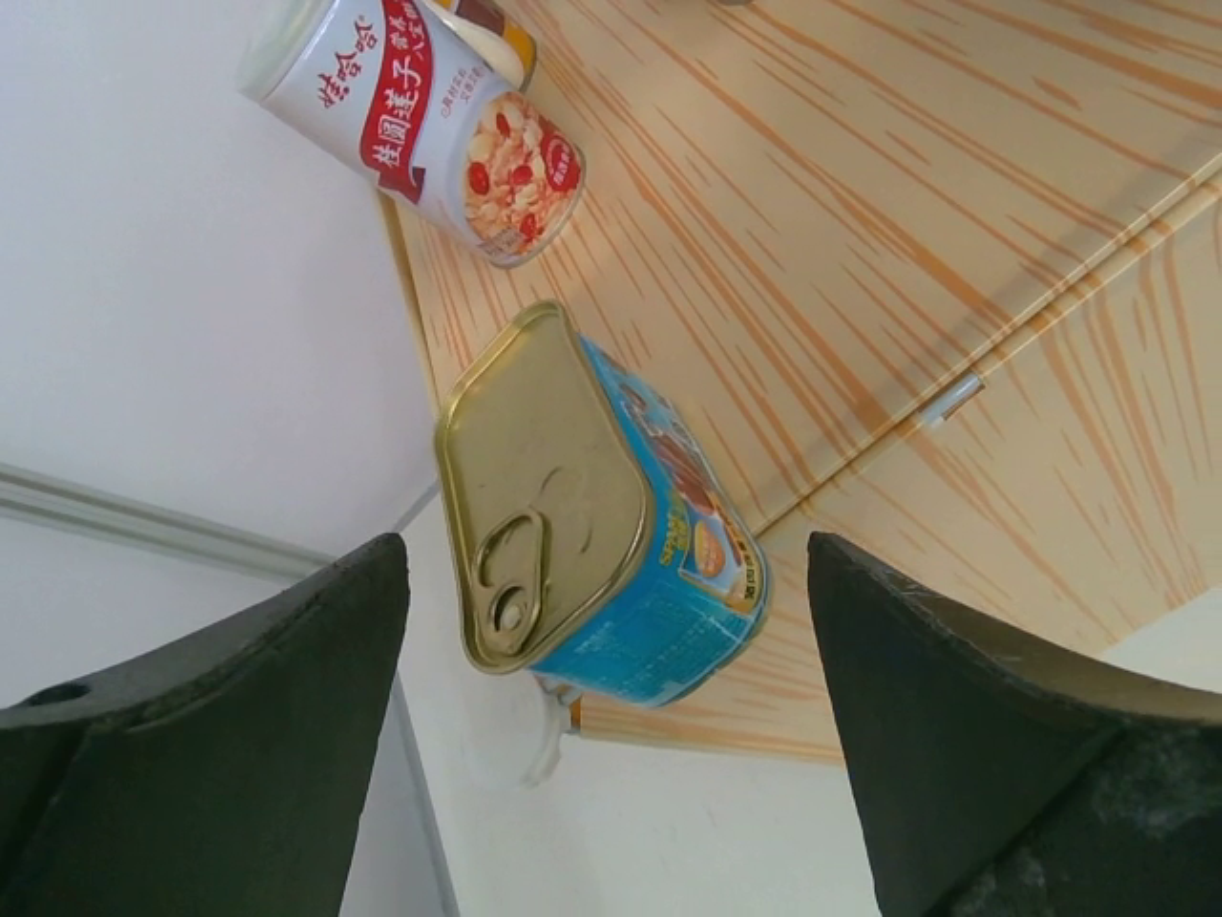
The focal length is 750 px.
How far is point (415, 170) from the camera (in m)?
0.277
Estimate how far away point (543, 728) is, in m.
0.206
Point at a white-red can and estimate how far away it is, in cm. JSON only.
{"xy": [371, 77], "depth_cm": 24.9}
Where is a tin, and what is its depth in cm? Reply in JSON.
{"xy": [613, 574], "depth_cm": 14.2}
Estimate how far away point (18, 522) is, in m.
0.636
